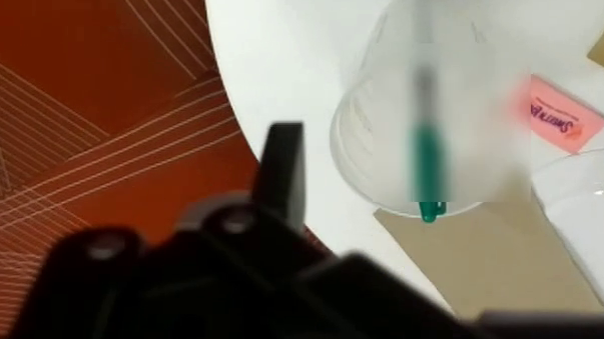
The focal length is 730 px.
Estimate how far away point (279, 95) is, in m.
0.502
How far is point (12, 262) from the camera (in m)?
1.010
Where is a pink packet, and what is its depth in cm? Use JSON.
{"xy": [568, 122], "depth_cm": 48.2}
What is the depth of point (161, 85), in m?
0.857
